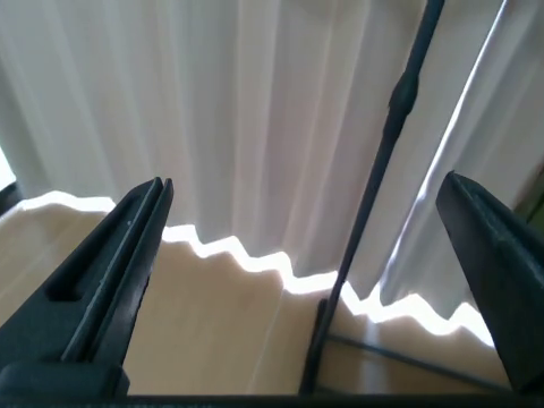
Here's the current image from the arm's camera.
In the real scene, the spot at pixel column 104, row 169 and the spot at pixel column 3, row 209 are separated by 558 millimeters, point to point.
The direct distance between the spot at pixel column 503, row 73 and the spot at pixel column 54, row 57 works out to 1102 millimeters.
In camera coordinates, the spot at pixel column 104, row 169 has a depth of 1289 millimeters.
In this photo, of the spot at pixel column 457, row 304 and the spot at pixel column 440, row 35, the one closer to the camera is the spot at pixel column 440, row 35.
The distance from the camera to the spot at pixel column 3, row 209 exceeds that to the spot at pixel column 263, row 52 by 676 millimeters.
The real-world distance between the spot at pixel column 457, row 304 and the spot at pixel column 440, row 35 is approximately 789 millimeters.
